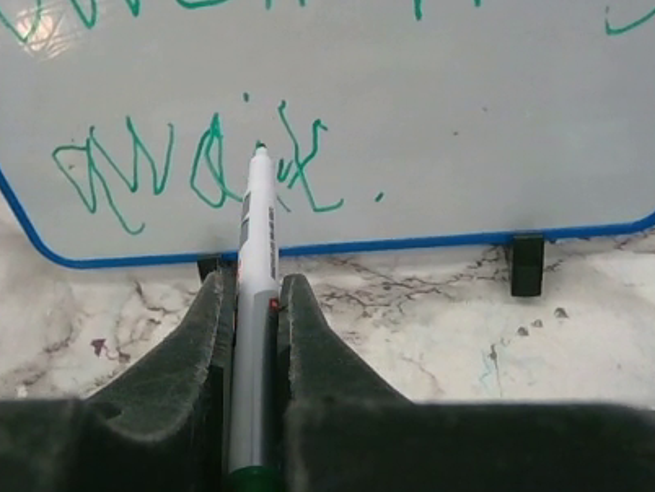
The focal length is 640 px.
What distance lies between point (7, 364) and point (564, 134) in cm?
29.2

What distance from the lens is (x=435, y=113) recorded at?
24.8cm

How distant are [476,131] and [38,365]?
0.807ft

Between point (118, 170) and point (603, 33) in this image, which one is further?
point (118, 170)

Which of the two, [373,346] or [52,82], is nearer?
[52,82]

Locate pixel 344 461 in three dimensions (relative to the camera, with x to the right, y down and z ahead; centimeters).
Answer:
(0.1, 1.2, 3.7)

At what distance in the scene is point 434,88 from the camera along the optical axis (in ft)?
0.793

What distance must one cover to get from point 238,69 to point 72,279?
0.562 feet

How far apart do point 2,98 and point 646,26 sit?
0.820 ft

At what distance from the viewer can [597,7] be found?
0.709 feet

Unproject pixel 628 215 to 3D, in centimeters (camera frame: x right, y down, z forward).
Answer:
(12.6, -1.3, 27.4)

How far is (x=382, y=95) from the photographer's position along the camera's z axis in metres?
0.245

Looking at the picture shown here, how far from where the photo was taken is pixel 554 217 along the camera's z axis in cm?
27.8

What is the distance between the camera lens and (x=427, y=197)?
0.908 ft

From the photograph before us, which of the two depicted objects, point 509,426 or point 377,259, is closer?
point 509,426

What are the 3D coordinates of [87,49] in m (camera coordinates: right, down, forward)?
(-0.094, -0.077, 0.240)

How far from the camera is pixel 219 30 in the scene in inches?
9.11

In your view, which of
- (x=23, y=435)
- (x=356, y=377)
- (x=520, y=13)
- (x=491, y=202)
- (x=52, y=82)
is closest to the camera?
(x=23, y=435)

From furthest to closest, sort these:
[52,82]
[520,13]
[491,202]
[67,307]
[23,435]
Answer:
[67,307]
[491,202]
[52,82]
[520,13]
[23,435]

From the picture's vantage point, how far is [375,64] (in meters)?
0.236

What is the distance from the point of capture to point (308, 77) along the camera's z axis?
0.794 feet

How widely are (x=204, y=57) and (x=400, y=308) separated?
0.146 meters

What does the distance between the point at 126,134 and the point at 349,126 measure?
0.095 meters
